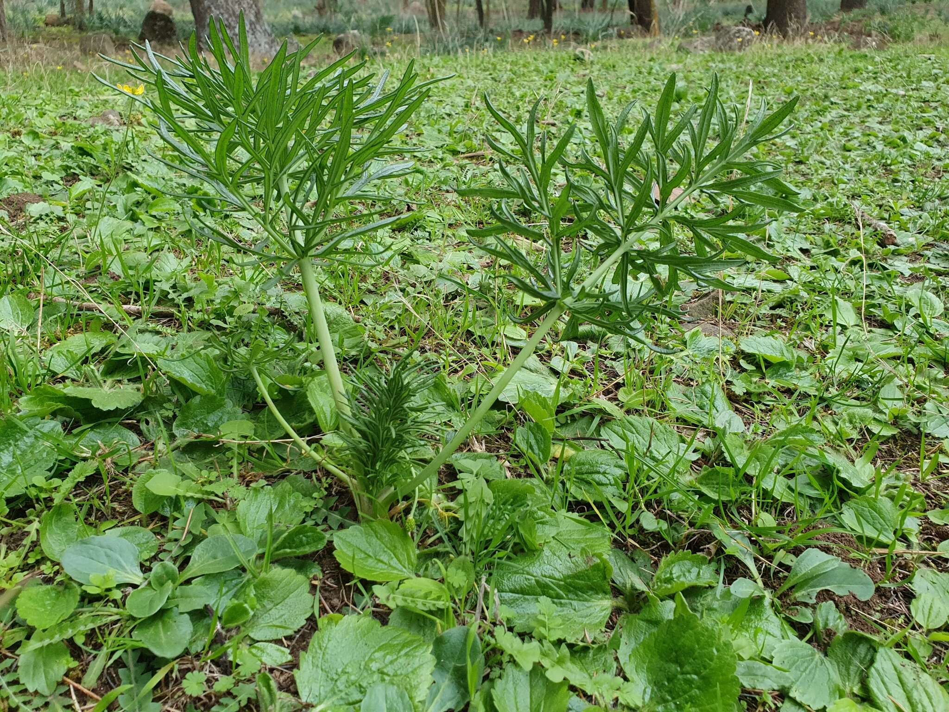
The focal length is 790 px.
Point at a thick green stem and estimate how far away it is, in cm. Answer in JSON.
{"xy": [482, 404], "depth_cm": 55.9}
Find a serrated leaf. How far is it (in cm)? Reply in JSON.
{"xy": [279, 604], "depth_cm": 54.1}
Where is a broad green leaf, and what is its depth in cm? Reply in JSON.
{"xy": [557, 586], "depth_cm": 56.8}
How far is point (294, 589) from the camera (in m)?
0.55
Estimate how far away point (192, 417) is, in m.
0.68
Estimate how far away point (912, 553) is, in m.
0.63
